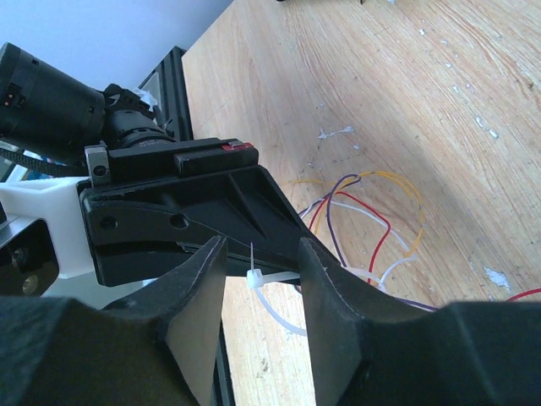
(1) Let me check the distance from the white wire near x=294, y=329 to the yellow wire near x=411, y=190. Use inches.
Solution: 6.1
